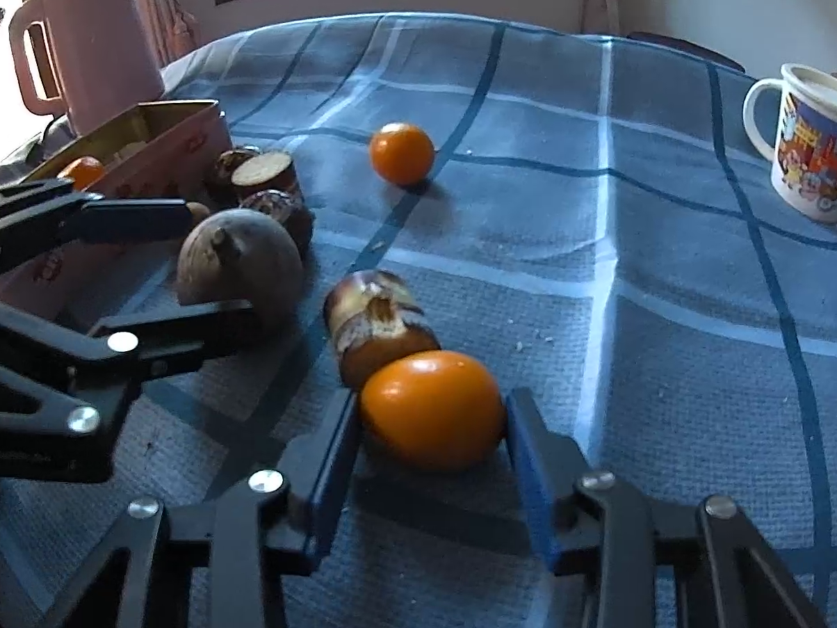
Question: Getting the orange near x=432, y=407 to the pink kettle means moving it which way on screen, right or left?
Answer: left

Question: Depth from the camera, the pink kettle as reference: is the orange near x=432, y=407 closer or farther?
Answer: closer

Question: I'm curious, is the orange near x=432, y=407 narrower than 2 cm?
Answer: no

